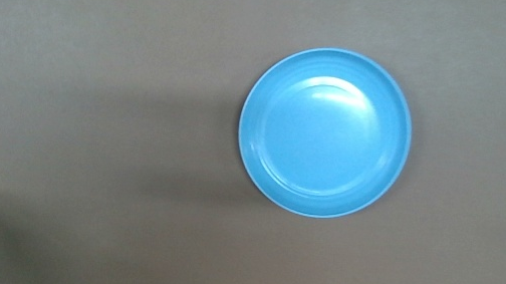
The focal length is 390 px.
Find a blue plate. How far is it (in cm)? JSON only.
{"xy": [325, 129], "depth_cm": 46.6}
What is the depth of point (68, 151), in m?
0.515
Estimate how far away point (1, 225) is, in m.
0.560
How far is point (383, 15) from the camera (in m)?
0.428
